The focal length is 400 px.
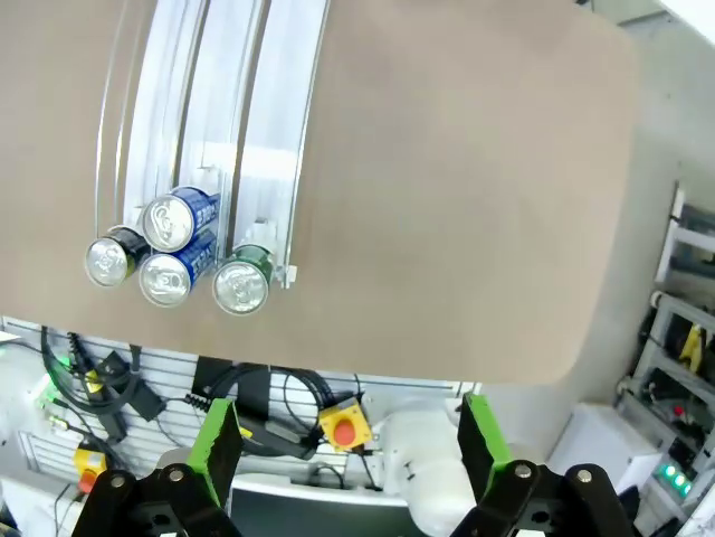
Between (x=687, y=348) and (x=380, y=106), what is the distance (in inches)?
75.41

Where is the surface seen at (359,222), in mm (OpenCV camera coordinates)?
(1, -69, 501)

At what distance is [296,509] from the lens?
2.345ft

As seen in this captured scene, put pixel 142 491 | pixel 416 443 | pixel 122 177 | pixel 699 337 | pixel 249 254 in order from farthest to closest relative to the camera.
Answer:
pixel 699 337
pixel 416 443
pixel 122 177
pixel 249 254
pixel 142 491

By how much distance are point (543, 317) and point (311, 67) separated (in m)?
0.48

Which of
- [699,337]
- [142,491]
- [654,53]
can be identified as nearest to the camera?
[142,491]

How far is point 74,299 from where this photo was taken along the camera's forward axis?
1.585 ft

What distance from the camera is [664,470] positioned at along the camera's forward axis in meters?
1.55

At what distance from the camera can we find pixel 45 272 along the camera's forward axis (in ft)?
1.53

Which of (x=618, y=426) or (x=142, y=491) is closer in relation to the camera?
(x=142, y=491)

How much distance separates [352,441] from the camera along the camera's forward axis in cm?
64.9

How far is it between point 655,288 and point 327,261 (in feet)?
6.11

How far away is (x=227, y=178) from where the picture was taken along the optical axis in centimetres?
45.8

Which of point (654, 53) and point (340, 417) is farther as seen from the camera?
point (654, 53)

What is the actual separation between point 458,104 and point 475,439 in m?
0.45

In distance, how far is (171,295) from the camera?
0.36m

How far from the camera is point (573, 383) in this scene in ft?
5.62

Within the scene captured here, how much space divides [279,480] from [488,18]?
34.15 inches

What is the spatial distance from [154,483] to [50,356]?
78.1 cm

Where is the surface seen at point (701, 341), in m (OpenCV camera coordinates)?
(1.658, 0.307, 1.454)

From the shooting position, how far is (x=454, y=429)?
72.6 cm

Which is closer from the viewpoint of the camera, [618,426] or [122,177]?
[122,177]

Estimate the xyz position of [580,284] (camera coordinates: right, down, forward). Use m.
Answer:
(0.343, 0.010, 0.567)
